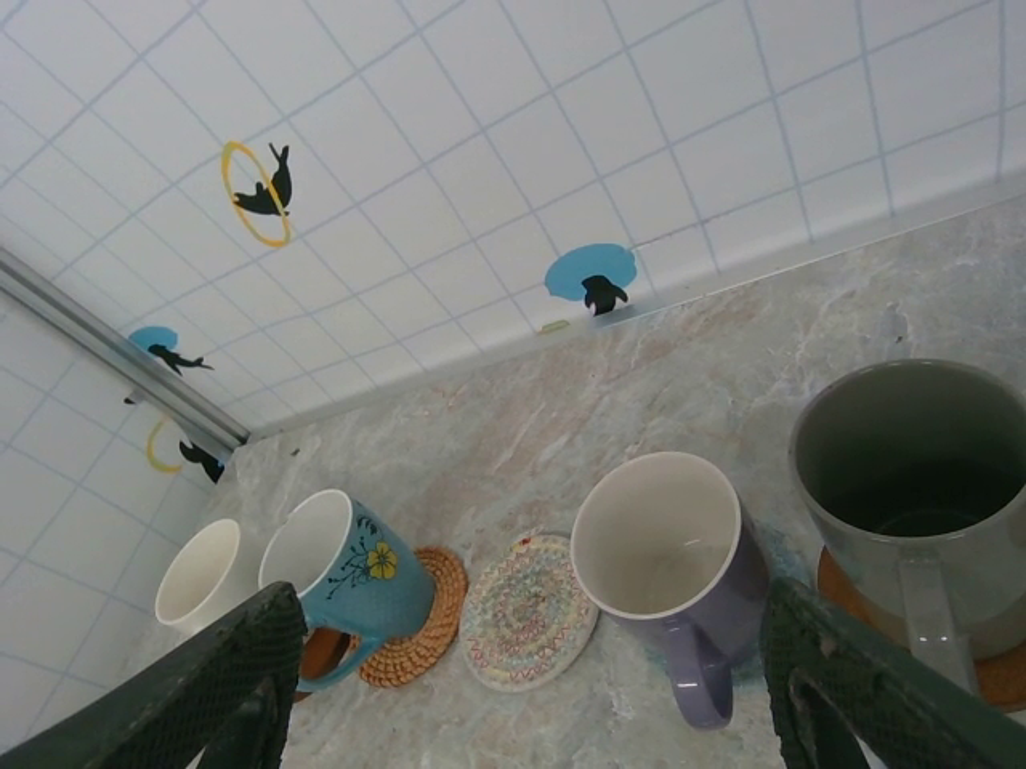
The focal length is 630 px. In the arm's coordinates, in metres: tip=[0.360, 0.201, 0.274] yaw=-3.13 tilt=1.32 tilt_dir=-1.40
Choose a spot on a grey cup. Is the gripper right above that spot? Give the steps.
Grey cup: at (914, 481)
Where the gripper would land: below the picture
Gap right in the picture: about 0.078 m
Gap up in the picture: about 0.136 m
Picture right, in the arm's axes = (cos(yaw), sin(yaw)) = (cos(-3.13), sin(-3.13)) = (-1.000, -0.012)
Picture up, in the arm's axes = (-sin(yaw), cos(yaw)) = (0.012, -1.000)
Move = gap right * picture right + gap up * picture up = 0.078 * (-1.000, -0.012) + 0.136 * (0.012, -1.000) = (-0.076, -0.137) m
Target = tip + move = (0.360, 0.201) + (-0.076, -0.137) = (0.284, 0.064) m
Distance to move = sqrt((-0.076)^2 + (-0.137)^2) = 0.157 m
Lined up (within 0.02 m)? 0.157 >= 0.02, so no
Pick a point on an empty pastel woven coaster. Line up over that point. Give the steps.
Empty pastel woven coaster: at (528, 612)
Where the gripper would land: below the picture
Gap right in the picture: about -0.158 m
Gap up in the picture: about 0.153 m
Picture right, in the arm's axes = (cos(yaw), sin(yaw)) = (cos(-3.13), sin(-3.13)) = (-1.000, -0.012)
Picture up, in the arm's axes = (-sin(yaw), cos(yaw)) = (0.012, -1.000)
Move = gap right * picture right + gap up * picture up = -0.158 * (-1.000, -0.012) + 0.153 * (0.012, -1.000) = (0.160, -0.151) m
Target = tip + move = (0.360, 0.201) + (0.160, -0.151) = (0.520, 0.050) m
Distance to move = sqrt(0.160^2 + (-0.151)^2) = 0.220 m
Lined up before moving (within 0.02 m)? 0.220 >= 0.02, so no
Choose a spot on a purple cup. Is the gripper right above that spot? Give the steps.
Purple cup: at (666, 561)
Where the gripper would land: below the picture
Gap right in the picture: about -0.057 m
Gap up in the picture: about 0.155 m
Picture right, in the arm's axes = (cos(yaw), sin(yaw)) = (cos(-3.13), sin(-3.13)) = (-1.000, -0.012)
Picture up, in the arm's axes = (-sin(yaw), cos(yaw)) = (0.012, -1.000)
Move = gap right * picture right + gap up * picture up = -0.057 * (-1.000, -0.012) + 0.155 * (0.012, -1.000) = (0.059, -0.154) m
Target = tip + move = (0.360, 0.201) + (0.059, -0.154) = (0.419, 0.047) m
Distance to move = sqrt(0.059^2 + (-0.154)^2) = 0.165 m
Lined up (within 0.02 m)? 0.165 >= 0.02, so no
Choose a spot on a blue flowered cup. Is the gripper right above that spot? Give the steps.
Blue flowered cup: at (345, 577)
Where the gripper would land: below the picture
Gap right in the picture: about -0.233 m
Gap up in the picture: about 0.156 m
Picture right, in the arm's axes = (cos(yaw), sin(yaw)) = (cos(-3.13), sin(-3.13)) = (-1.000, -0.012)
Picture up, in the arm's axes = (-sin(yaw), cos(yaw)) = (0.012, -1.000)
Move = gap right * picture right + gap up * picture up = -0.233 * (-1.000, -0.012) + 0.156 * (0.012, -1.000) = (0.235, -0.153) m
Target = tip + move = (0.360, 0.201) + (0.235, -0.153) = (0.595, 0.048) m
Distance to move = sqrt(0.235^2 + (-0.153)^2) = 0.280 m
Lined up (within 0.02 m)? 0.280 >= 0.02, so no
